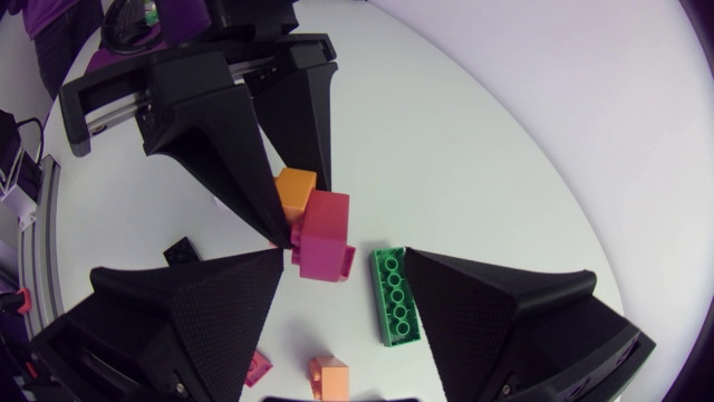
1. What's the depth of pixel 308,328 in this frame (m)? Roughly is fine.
about 0.21 m
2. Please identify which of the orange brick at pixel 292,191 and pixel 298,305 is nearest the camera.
the orange brick at pixel 292,191
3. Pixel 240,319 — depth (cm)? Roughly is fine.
about 7 cm
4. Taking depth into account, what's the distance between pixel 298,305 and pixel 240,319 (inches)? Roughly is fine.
about 6 in
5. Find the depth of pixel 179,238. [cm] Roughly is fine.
about 22 cm
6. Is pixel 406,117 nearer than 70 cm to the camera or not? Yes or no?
yes
